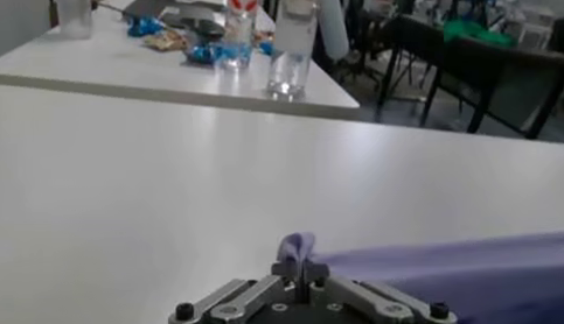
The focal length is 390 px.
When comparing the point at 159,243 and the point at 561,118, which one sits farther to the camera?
the point at 561,118

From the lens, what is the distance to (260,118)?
0.557 m

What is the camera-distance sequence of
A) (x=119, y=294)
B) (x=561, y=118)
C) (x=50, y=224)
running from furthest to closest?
(x=561, y=118) > (x=50, y=224) > (x=119, y=294)

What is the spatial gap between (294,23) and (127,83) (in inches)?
11.10

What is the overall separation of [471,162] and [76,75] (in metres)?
0.602

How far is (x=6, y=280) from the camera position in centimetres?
23.8

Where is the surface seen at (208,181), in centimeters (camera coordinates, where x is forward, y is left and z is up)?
(38.6, 7.4, -1.9)

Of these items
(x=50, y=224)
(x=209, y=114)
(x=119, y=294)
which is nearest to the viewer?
(x=119, y=294)

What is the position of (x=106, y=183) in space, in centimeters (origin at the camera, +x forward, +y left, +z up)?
(35.1, 16.2, -2.0)

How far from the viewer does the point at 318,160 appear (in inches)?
18.43

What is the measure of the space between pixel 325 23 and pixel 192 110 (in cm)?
183.3

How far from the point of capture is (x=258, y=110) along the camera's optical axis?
0.640 m

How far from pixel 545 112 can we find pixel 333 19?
1442mm

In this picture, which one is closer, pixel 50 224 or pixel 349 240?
pixel 50 224

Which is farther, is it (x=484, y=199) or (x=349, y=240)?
(x=484, y=199)

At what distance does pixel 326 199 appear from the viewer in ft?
1.289

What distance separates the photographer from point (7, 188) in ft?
1.051

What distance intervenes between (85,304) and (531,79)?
282.6 centimetres

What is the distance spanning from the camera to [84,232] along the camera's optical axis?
0.289 meters

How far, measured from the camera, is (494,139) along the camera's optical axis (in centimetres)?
64.7

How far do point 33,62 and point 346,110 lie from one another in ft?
1.704

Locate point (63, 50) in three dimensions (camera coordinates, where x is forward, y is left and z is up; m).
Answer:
(0.704, 0.402, 0.204)

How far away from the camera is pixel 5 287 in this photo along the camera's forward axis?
0.767ft
